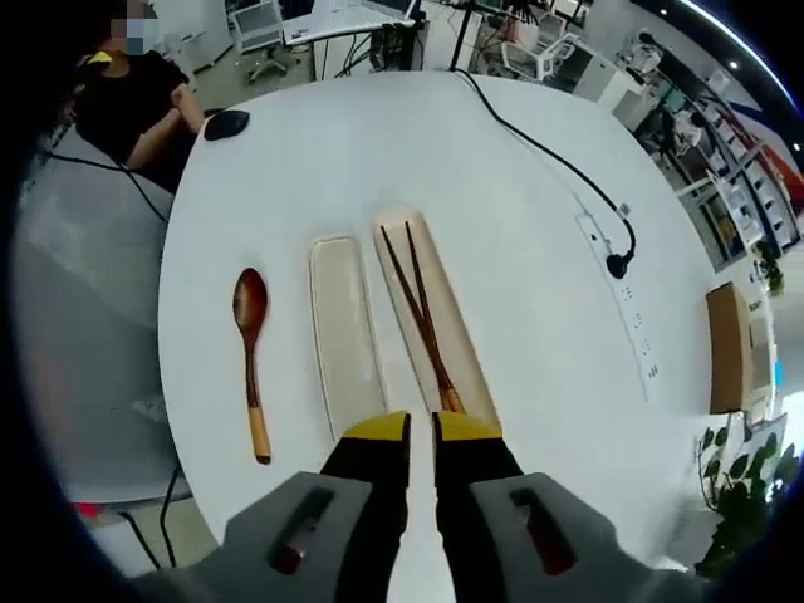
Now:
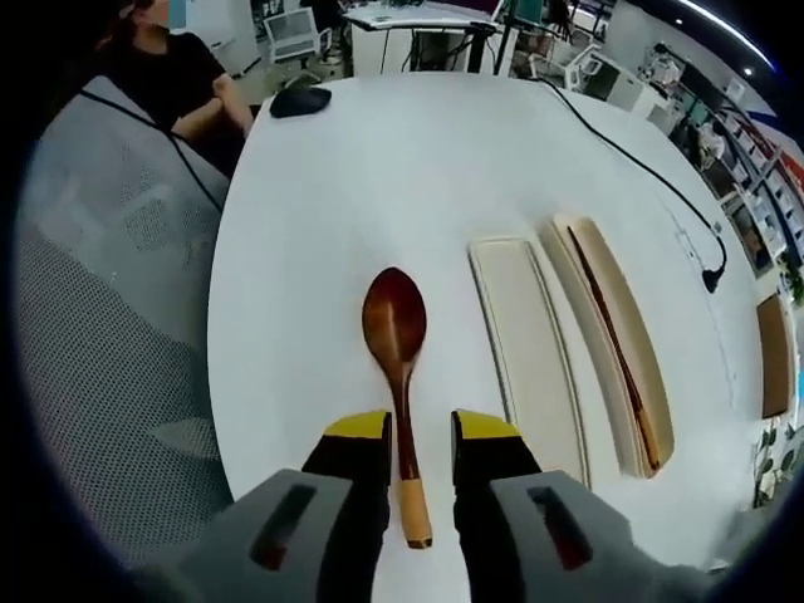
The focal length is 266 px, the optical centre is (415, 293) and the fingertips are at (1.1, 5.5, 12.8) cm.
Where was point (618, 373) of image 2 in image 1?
[426, 356]
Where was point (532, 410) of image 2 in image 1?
[340, 377]
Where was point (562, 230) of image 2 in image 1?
[378, 228]
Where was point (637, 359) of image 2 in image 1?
[455, 345]
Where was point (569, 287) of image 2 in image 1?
[387, 278]
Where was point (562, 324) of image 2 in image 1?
[373, 311]
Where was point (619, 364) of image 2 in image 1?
[426, 348]
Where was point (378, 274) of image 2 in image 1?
[241, 272]
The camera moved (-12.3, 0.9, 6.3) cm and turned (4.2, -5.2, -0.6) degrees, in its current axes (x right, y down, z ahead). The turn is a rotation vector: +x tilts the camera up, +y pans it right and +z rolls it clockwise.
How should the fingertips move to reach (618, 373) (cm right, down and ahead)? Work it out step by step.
Same point in image 1: (426, 356)
Lens distortion: too large to triangulate
Depth ≈ 14.6 cm
Right of the camera ≈ 14.8 cm
Down from the camera ≈ 5.9 cm
From the fingertips = (right, down, depth) − fingertips = (14.8, 5.9, 14.6) − (1.1, 5.5, 12.8) = (13.7, 0.4, 1.8) cm
Between the fingers? no
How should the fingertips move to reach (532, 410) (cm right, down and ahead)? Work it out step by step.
Same point in image 1: (340, 377)
Lens distortion: too large to triangulate
Depth ≈ 15.0 cm
Right of the camera ≈ 7.6 cm
Down from the camera ≈ 7.6 cm
From the fingertips = (right, down, depth) − fingertips = (7.6, 7.6, 15.0) − (1.1, 5.5, 12.8) = (6.5, 2.1, 2.2) cm
Between the fingers? no
